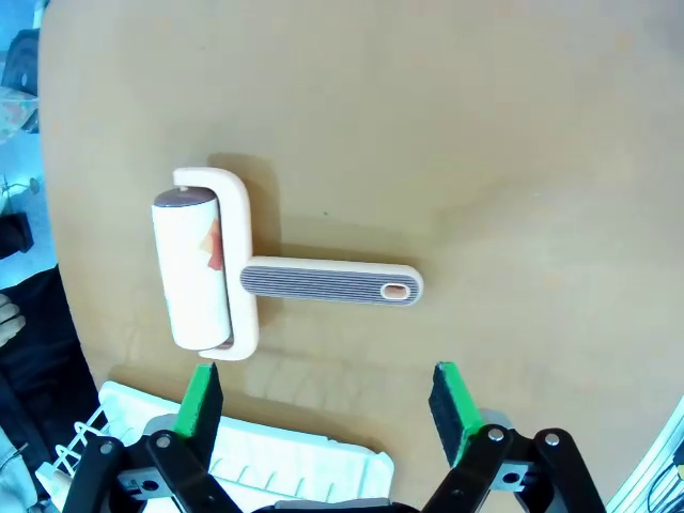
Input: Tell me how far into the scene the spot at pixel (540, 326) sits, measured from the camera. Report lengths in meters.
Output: Its depth is about 0.234 meters.
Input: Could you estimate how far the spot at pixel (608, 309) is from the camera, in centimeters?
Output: Somewhere near 21.7 centimeters.
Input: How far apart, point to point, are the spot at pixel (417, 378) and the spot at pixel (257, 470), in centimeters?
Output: It's about 18.1 centimeters.
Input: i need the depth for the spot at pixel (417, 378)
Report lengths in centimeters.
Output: About 27.0 centimeters from the camera.
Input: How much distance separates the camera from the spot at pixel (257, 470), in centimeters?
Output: 32.0 centimeters or so.
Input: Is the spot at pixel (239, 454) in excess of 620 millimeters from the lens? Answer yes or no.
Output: no
